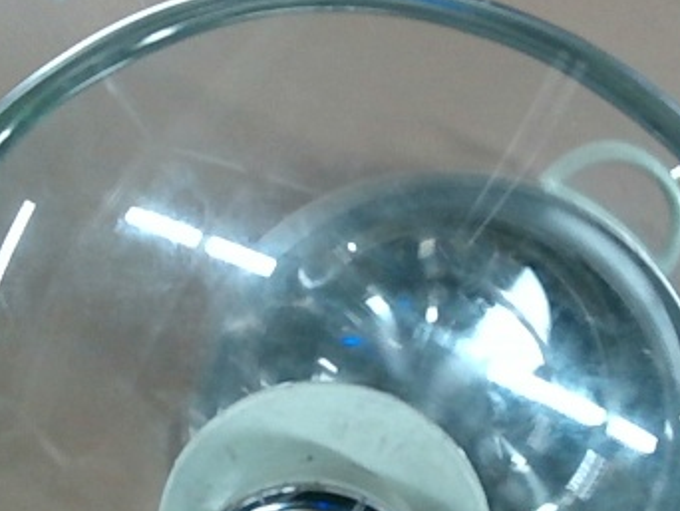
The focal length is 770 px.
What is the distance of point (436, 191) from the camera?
264 millimetres

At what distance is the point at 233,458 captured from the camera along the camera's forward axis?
0.515 ft

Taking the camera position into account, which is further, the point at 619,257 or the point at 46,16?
the point at 46,16

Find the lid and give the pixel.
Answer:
[80, 329]

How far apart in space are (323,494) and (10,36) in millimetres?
421

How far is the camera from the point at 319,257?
26.5 centimetres

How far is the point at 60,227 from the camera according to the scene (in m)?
0.241

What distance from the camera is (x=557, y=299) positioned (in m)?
0.267

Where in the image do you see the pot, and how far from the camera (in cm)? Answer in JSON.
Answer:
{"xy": [569, 366], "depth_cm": 27.1}

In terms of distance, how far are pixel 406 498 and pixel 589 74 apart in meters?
0.109

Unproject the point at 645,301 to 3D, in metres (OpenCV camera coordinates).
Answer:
(0.104, 0.016, 0.257)

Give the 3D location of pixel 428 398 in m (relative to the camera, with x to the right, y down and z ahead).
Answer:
(0.032, 0.052, 0.278)

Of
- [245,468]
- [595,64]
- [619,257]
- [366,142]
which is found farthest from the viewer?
[366,142]

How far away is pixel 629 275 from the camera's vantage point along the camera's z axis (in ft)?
0.840

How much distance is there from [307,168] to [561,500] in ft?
0.713

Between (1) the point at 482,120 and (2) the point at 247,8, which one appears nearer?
(2) the point at 247,8

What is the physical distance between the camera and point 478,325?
275 mm

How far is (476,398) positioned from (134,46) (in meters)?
0.168

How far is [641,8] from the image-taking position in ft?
1.470
